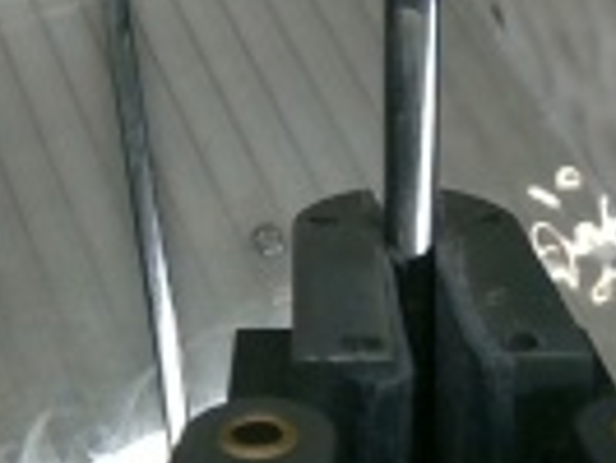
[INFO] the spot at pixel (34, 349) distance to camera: 8.0 inches
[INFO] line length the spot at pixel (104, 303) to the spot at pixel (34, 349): 0.6 inches
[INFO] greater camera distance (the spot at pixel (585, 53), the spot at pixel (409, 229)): the spot at pixel (585, 53)
